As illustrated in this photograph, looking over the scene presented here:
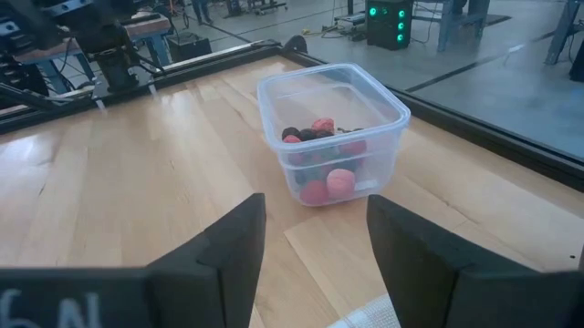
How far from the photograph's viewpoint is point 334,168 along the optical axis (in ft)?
0.849

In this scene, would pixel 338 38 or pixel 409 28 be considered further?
pixel 338 38

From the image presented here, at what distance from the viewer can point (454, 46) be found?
10.815 ft

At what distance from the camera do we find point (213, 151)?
1.333 feet

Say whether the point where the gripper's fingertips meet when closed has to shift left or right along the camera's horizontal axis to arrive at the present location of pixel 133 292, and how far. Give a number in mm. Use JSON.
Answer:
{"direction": "left", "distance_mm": 30}

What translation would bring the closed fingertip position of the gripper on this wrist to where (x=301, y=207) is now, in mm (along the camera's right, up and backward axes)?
(-1, -26, -192)

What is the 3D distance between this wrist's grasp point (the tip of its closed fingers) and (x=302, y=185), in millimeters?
157

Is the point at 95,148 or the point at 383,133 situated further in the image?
the point at 95,148

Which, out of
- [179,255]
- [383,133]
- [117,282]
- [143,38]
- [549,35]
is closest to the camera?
[117,282]

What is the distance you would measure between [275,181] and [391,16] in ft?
11.644

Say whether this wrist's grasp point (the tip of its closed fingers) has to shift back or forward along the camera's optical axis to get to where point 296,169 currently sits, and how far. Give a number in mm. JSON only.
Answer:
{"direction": "forward", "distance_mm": 145}

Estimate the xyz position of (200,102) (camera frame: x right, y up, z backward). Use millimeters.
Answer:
(-173, 115, -565)

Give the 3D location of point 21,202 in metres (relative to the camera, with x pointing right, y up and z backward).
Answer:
(-0.338, -0.050, -0.369)

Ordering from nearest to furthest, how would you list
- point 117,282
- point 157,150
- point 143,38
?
point 117,282 < point 157,150 < point 143,38

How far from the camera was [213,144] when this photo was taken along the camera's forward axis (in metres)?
0.424

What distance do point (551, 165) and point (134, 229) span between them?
0.425m

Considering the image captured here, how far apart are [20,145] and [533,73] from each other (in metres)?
3.278

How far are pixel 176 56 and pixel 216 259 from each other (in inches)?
104.18

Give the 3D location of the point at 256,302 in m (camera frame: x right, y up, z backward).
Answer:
(-0.026, -0.106, -0.224)

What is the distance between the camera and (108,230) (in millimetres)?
306

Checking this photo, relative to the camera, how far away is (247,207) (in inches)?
3.56

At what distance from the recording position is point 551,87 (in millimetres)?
2247

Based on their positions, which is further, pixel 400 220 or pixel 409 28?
pixel 409 28

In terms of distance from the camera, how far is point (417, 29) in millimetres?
3604

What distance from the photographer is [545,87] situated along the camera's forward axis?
2260 millimetres

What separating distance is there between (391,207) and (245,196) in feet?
0.804

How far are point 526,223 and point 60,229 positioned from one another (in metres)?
0.453
